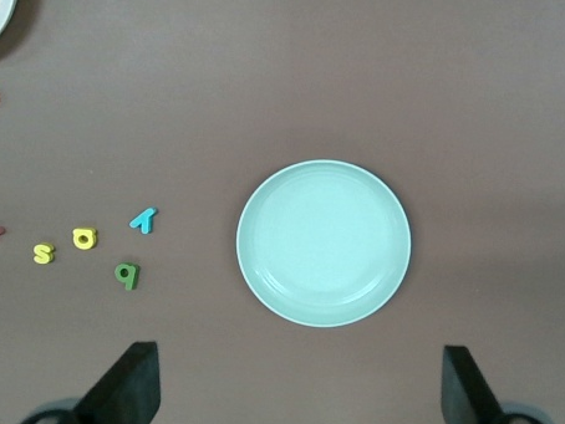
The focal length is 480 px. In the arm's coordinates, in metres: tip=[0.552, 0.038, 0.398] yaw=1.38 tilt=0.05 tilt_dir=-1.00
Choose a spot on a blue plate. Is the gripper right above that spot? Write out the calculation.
Blue plate: at (324, 234)
Going straight down, the gripper lands at: (335, 182)
Gap right in the image ≈ -0.014 m
Gap up in the image ≈ -0.062 m
Image right, in the arm's axes = (cos(yaw), sin(yaw)) = (cos(1.38), sin(1.38)) = (0.190, 0.982)
Image up, in the arm's axes = (-sin(yaw), cos(yaw)) = (-0.982, 0.190)
Move = gap right × image right + gap up × image up = -0.014 × (0.190, 0.982) + (-0.062) × (-0.982, 0.190) = (0.058, -0.026) m
Goal = tip + move = (0.552, 0.038) + (0.058, -0.026) = (0.610, 0.012) m
Distance to move = √(0.058² + (-0.026)²) = 0.064 m
Lined up (within 0.02 m)? 0.064 ≥ 0.02, so no
